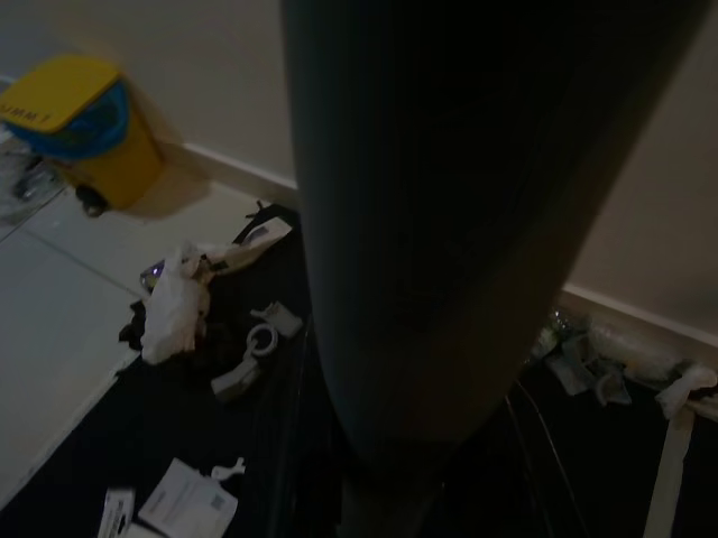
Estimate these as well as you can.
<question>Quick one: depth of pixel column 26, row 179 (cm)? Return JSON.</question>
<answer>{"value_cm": 88.2}</answer>
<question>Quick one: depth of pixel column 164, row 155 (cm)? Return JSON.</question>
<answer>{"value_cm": 87.4}</answer>
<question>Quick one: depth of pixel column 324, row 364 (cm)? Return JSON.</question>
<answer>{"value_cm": 6.3}</answer>
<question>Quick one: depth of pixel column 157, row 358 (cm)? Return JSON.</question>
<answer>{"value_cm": 58.9}</answer>
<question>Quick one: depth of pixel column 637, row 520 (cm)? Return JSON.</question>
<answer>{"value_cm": 49.2}</answer>
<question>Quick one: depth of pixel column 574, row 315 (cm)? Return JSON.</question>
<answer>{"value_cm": 59.3}</answer>
